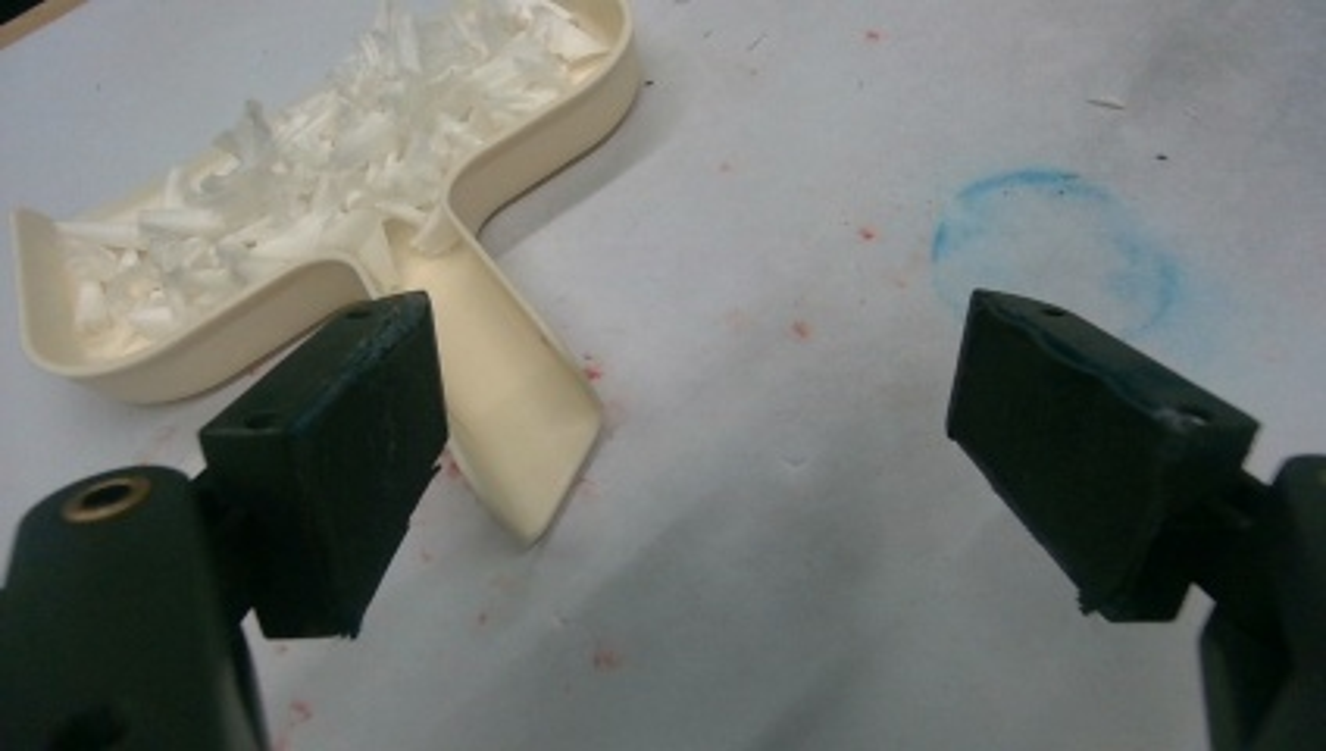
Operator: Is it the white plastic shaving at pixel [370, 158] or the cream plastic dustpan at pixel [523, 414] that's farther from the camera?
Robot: the white plastic shaving
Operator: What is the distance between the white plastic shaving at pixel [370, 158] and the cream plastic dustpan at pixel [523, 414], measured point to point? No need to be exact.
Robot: 8 cm
